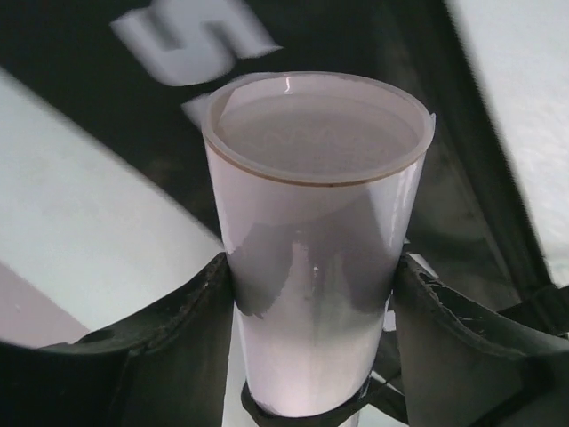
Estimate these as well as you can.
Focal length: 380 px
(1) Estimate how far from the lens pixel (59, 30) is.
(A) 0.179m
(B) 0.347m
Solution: A
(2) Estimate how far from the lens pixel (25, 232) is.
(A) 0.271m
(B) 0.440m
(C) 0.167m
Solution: A
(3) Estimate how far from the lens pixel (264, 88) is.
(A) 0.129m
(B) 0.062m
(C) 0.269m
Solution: A
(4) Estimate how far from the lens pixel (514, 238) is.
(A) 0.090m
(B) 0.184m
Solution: B
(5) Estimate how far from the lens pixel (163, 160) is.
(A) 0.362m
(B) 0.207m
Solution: B
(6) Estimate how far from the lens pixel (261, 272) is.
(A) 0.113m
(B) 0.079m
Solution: A
